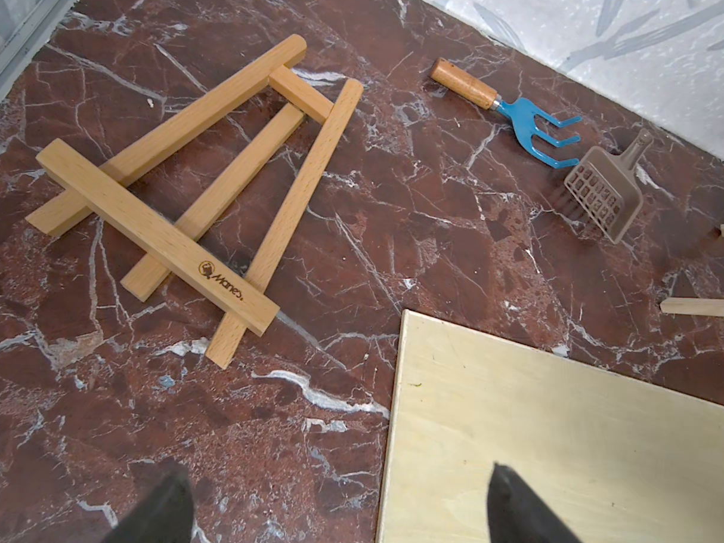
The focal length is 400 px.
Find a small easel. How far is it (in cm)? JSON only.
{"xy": [96, 193], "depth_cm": 27.5}
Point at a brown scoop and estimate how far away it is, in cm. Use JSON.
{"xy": [600, 180], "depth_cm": 50.1}
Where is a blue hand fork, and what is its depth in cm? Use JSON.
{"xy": [449, 76], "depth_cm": 45.6}
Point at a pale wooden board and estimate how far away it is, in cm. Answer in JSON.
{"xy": [652, 466], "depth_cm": 38.5}
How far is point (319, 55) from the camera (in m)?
0.43
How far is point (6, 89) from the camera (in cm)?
36.9
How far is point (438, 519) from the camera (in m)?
0.31
